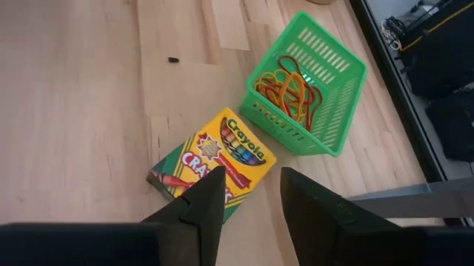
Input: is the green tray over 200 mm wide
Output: no
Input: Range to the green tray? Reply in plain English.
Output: I'd estimate 332 mm.
